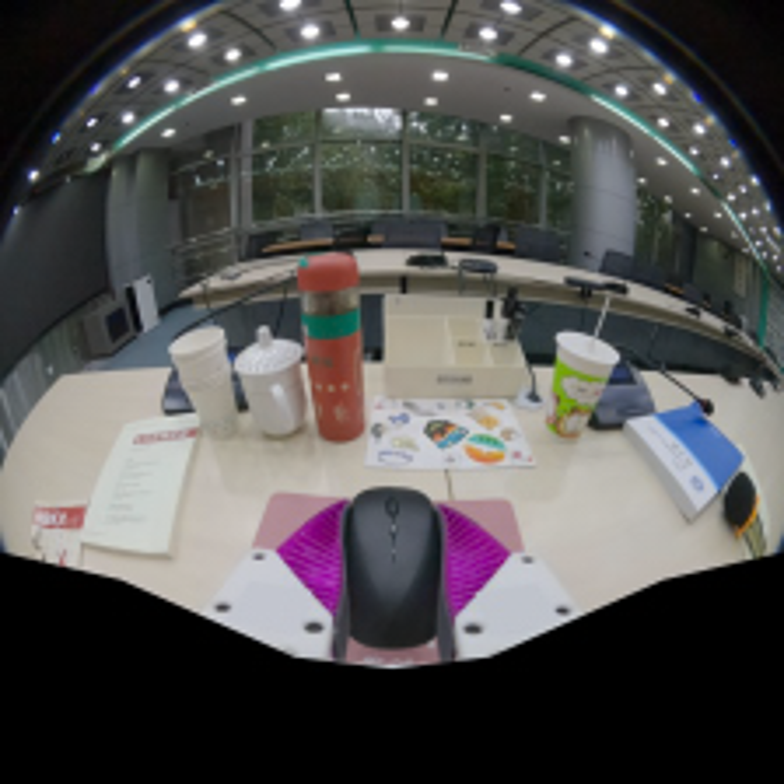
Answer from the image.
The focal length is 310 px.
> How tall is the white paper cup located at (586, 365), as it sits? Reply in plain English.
It stands 133 mm high.
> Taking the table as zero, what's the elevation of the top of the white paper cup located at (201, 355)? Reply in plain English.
It reaches 142 mm.
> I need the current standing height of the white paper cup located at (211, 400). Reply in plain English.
Its top is 90 mm up.
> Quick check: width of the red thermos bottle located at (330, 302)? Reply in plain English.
About 61 mm across.
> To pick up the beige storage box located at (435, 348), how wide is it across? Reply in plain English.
Somewhere near 211 mm.
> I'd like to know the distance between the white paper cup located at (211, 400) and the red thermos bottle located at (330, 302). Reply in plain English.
It's about 208 mm.
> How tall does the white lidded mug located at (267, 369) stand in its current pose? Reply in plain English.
Its top is 120 mm up.
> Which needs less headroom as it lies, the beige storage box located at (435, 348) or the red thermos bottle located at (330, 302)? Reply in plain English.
It's the beige storage box.
